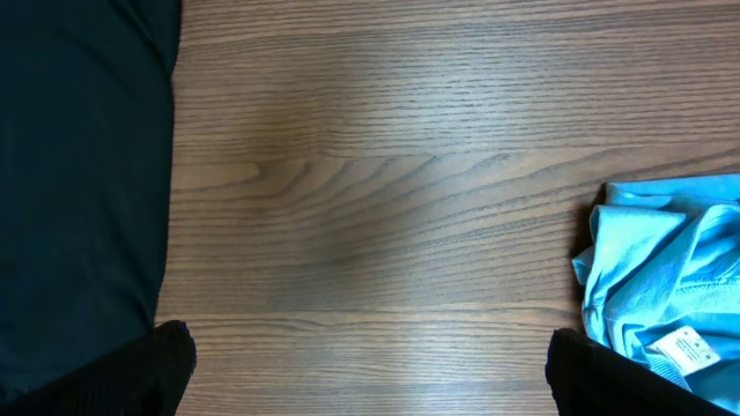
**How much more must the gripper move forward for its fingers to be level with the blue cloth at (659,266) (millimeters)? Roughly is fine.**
148 millimetres.

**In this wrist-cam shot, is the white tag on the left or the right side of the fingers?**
Right.

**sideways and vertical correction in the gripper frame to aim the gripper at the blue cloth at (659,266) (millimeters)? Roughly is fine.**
204 millimetres to the right, then 79 millimetres down.

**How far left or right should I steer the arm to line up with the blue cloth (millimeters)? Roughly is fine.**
204 millimetres to the right.

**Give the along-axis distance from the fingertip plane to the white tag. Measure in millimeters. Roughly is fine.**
137 millimetres.

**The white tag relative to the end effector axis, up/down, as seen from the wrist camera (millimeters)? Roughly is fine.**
145 millimetres down.

